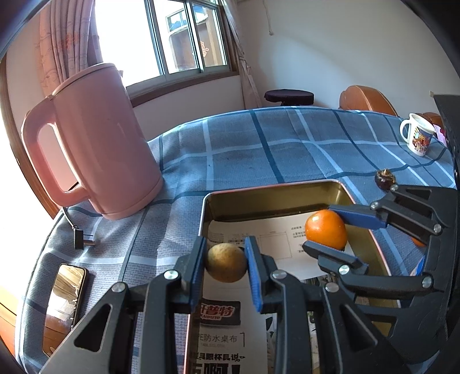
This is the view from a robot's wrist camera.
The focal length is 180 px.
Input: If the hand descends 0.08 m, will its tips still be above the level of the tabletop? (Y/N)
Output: N.
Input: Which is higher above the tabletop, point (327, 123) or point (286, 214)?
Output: Point (327, 123).
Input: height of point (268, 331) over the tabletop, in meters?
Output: ~0.000 m.
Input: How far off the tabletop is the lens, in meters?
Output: ~0.155 m.
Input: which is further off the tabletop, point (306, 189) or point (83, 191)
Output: Point (83, 191).
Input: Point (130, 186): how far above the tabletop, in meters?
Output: ~0.036 m.
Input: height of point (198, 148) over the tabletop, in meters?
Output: ~0.019 m.
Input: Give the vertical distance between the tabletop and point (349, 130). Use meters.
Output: ~0.021 m.
